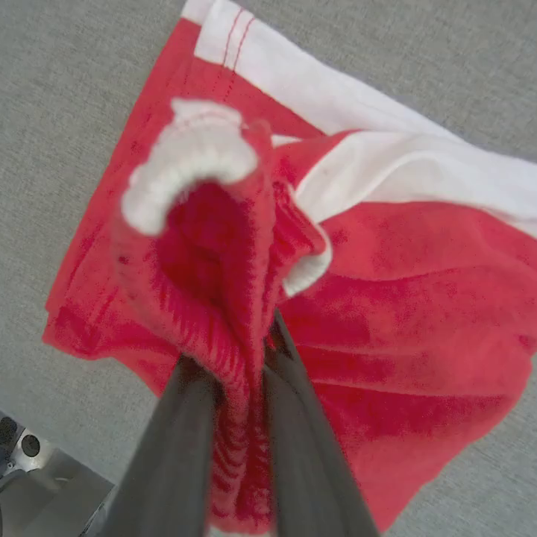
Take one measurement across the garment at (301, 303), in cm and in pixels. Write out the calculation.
Real size: about 18.7 cm
Edge pixels: (92, 196), (508, 410)
Apparent size = sqrt((508 - 92)^2 + (410 - 196)^2) = 468 px
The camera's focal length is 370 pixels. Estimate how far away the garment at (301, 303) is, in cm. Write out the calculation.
Distance from the camera = focal length * real size / apparent size = 370 * 18.7 / 468 = 14.8 cm
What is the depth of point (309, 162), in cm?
13.4
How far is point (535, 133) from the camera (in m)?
0.136
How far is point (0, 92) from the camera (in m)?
0.167
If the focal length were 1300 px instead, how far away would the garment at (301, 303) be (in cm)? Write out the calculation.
Distance from the camera = focal length * real size / apparent size = 1300 * 18.7 / 468 = 51.9 cm
